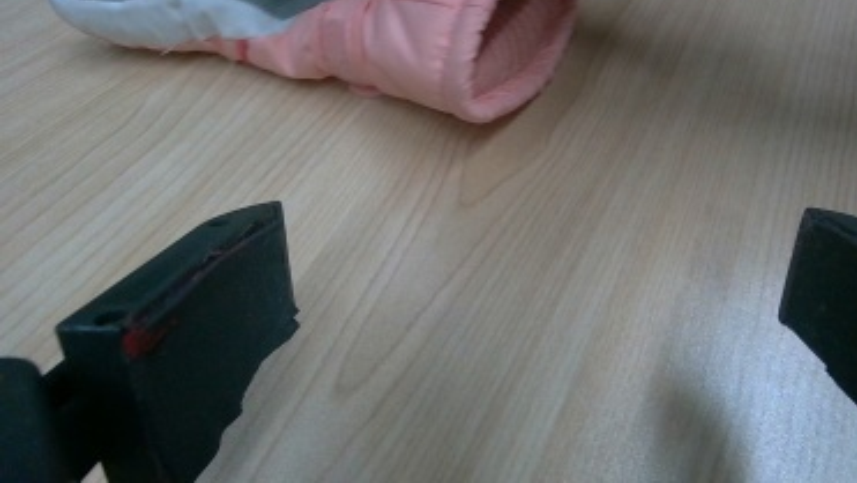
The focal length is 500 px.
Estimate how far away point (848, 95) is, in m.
0.164
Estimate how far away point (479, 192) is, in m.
0.150
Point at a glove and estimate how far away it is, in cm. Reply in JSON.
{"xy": [433, 26], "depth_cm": 13.8}
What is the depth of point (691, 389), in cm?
11.3
